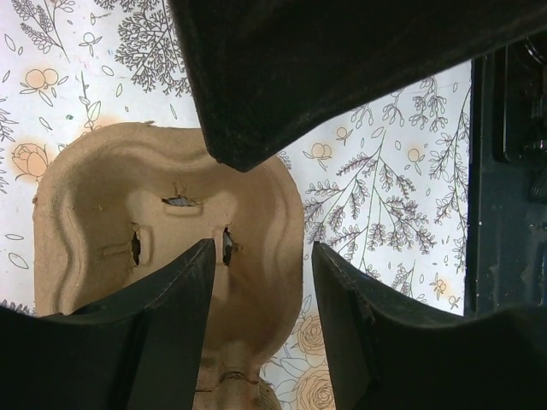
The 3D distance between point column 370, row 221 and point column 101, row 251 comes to 16.3 centimetres.
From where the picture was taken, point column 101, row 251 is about 13.8 centimetres away.
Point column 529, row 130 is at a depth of 24.5 centimetres.
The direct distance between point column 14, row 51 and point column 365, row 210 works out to 22.4 centimetres.
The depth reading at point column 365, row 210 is 22.4 centimetres.
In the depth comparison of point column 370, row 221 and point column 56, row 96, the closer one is point column 56, row 96.
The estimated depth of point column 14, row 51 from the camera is 17.8 centimetres.
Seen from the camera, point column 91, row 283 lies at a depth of 13.3 centimetres.
